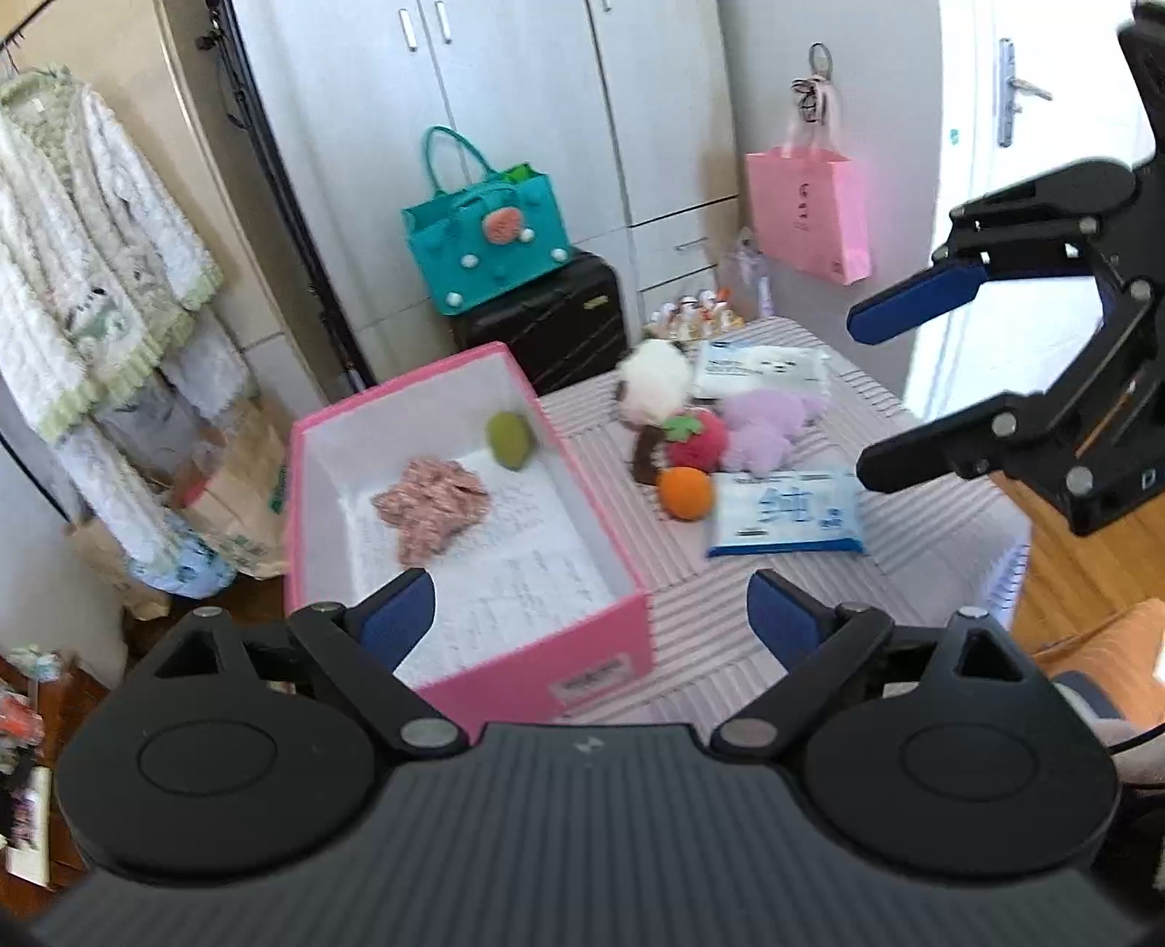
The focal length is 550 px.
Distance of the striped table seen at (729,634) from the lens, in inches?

about 13.9 in

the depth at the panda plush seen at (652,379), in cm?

about 48.0 cm

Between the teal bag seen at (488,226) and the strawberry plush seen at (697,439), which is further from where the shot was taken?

the teal bag

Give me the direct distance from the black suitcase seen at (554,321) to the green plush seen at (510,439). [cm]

about 62.4 cm

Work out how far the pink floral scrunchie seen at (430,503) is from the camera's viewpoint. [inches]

about 17.1 in

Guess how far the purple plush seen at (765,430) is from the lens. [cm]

about 44.1 cm

